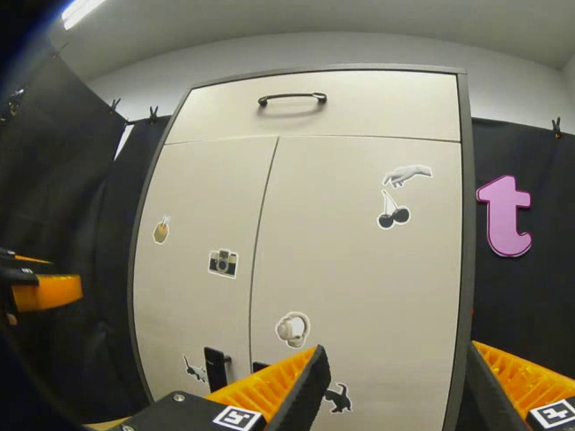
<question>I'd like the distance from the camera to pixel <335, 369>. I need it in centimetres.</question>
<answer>28.4 centimetres from the camera.</answer>
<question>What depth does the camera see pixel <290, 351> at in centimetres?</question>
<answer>It's roughly 30.3 centimetres from the lens.</answer>
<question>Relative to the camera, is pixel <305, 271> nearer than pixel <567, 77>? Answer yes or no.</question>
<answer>yes</answer>
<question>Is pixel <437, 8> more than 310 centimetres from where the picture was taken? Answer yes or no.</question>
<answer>no</answer>
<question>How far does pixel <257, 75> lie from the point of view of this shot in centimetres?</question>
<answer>Looks like 49.4 centimetres.</answer>
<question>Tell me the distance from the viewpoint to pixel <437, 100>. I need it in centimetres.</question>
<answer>I'd say 34.2 centimetres.</answer>
